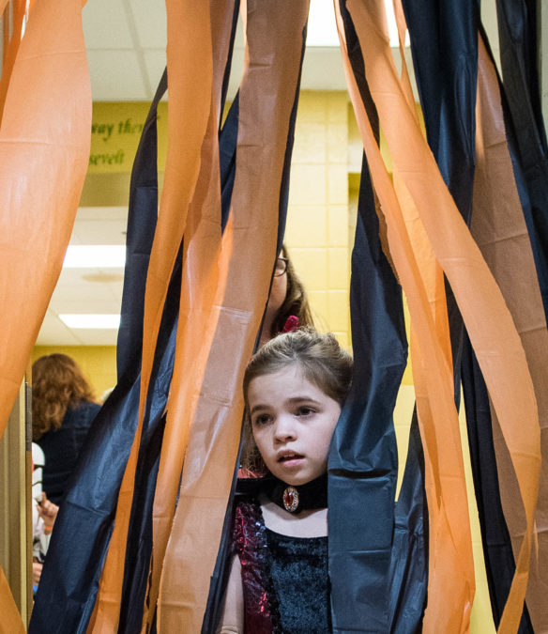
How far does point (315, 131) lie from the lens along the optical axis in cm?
298

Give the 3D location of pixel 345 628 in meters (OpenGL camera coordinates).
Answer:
(0.07, -0.29, -0.65)

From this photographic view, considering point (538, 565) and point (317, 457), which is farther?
point (317, 457)

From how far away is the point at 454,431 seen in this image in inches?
25.1

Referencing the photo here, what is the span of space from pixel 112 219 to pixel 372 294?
10.7ft

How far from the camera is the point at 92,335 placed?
798cm

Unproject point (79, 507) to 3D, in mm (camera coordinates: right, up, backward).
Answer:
(-187, -183, -681)

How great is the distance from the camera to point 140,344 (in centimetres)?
72

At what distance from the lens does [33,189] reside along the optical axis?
62 centimetres

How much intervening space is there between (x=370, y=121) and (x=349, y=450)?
35 cm

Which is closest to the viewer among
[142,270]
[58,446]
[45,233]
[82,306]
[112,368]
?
[45,233]

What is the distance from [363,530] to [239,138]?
0.43 metres

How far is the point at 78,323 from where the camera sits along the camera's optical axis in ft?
23.8

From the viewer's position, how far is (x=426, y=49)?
2.41 feet

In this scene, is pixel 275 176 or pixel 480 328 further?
pixel 275 176

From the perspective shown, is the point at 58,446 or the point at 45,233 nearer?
the point at 45,233

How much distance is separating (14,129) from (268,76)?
10.9 inches

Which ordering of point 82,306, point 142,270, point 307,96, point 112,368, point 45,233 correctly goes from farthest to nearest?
point 112,368 > point 82,306 > point 307,96 > point 142,270 > point 45,233

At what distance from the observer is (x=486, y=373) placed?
0.63 m

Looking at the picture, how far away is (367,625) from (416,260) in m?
0.35

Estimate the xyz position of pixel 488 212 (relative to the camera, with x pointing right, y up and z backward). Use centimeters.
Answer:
(22, 11, -72)

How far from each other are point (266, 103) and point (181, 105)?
4.3 inches

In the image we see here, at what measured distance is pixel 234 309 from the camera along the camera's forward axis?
0.73 meters
